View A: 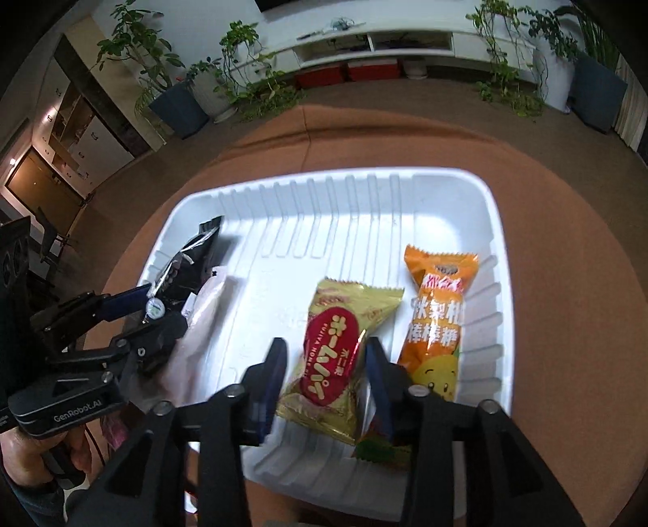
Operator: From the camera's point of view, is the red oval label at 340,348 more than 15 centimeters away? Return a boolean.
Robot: false
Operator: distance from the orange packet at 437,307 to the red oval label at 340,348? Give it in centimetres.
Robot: That's roughly 5.2 centimeters.
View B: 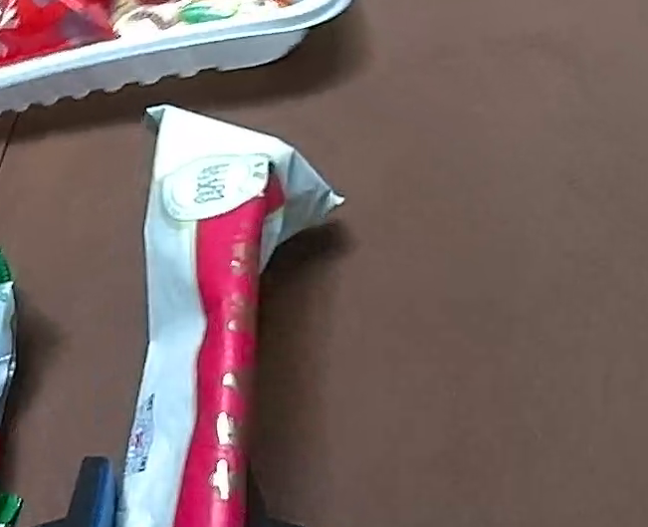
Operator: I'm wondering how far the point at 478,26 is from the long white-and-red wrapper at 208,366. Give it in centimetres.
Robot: 19.9 centimeters or so.
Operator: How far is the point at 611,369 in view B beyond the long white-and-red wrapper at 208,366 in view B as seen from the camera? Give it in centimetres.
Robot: Estimated 5.1 centimeters.
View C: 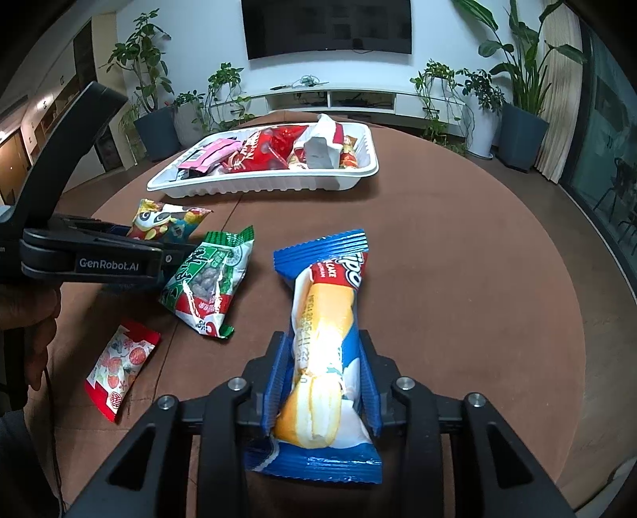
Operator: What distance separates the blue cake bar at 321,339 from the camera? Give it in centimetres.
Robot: Somewhere near 9.7 centimeters.
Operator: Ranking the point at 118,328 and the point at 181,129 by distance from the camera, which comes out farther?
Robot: The point at 181,129 is the farther one.
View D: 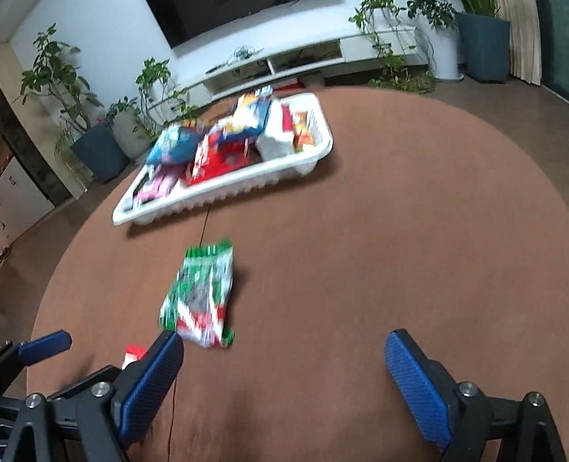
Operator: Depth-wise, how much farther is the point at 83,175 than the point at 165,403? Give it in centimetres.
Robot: by 218.6 centimeters
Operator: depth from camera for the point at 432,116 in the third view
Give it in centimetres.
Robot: Its depth is about 138.9 centimeters.
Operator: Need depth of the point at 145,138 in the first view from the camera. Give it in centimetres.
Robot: Around 189.0 centimeters.
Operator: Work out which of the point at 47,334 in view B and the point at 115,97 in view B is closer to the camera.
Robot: The nearer one is the point at 47,334 in view B.
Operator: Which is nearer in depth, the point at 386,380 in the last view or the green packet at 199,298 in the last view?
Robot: The point at 386,380 in the last view is nearer.
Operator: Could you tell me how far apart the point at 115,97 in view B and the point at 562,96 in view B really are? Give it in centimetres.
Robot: 17.2 centimeters or so.
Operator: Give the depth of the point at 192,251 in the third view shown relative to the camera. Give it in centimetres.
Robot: About 15.7 centimeters.
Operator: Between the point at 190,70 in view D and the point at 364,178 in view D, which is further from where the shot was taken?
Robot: The point at 190,70 in view D.
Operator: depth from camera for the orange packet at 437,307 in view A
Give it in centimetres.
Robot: 11.1 centimeters, roughly.
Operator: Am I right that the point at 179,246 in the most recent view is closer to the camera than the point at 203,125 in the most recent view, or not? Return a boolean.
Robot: true
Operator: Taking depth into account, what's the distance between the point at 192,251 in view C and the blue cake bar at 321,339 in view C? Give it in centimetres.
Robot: approx 11.6 centimeters
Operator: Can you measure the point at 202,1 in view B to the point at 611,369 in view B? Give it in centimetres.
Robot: roughly 19.4 centimeters
